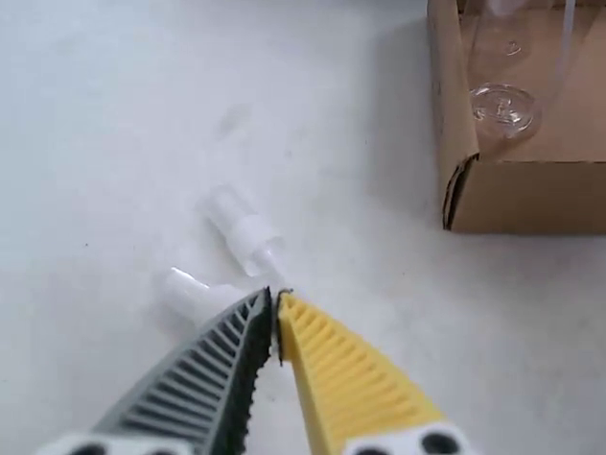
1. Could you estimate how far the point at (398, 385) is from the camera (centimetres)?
9.2
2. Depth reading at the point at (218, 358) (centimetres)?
10.1
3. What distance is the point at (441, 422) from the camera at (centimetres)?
8.0
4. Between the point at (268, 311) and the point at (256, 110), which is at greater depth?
point at (256, 110)
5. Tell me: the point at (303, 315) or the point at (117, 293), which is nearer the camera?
point at (303, 315)
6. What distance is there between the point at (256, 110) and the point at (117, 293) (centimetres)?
12.4
